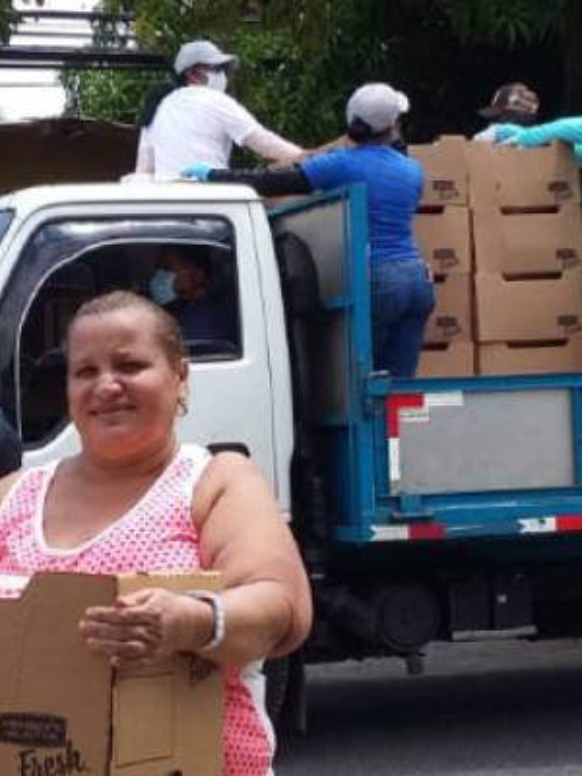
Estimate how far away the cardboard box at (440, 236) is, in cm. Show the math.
Edges: (443, 206), (443, 274)
Physical size ~ 25.8 cm
Apparent size = 274 - 206 = 68 px
Focal length ~ 1970 px
Depth = focal length * physical size / apparent size = 1970 * 25.8 / 68 = 747.4 cm
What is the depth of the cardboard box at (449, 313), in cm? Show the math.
Edges: (450, 274), (450, 342)
Physical size ~ 26.0 cm
Apparent size = 342 - 274 = 68 px
Depth = focal length * physical size / apparent size = 1970 * 26.0 / 68 = 753.2 cm
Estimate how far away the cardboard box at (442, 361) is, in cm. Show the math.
Edges: (419, 359), (475, 357)
Physical size ~ 21.6 cm
Apparent size = sqrt((475 - 419)**2 + (359 - 357)**2) = 56 px
Depth = focal length * physical size / apparent size = 1970 * 21.6 / 56 = 759.9 cm
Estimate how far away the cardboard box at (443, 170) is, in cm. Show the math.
Edges: (441, 136), (441, 206)
Physical size ~ 26.6 cm
Apparent size = 206 - 136 = 70 px
Depth = focal length * physical size / apparent size = 1970 * 26.6 / 70 = 748.6 cm
